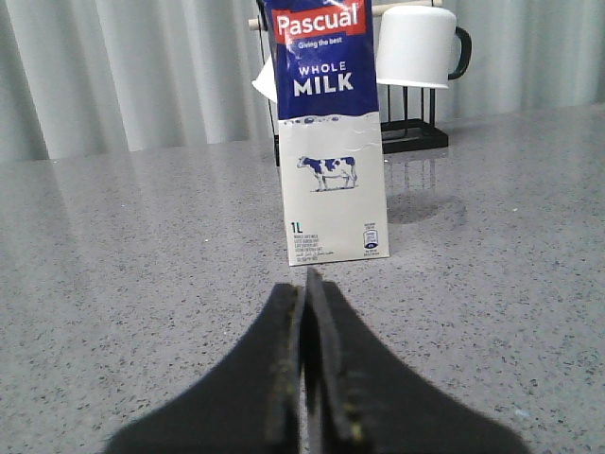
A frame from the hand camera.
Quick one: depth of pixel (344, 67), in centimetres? 28.2
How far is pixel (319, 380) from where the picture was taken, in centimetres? 8.7
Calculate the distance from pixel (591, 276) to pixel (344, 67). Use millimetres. 200
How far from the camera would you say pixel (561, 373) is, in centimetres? 21.8
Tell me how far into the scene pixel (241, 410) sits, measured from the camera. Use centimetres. 6.3
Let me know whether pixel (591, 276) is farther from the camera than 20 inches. No.
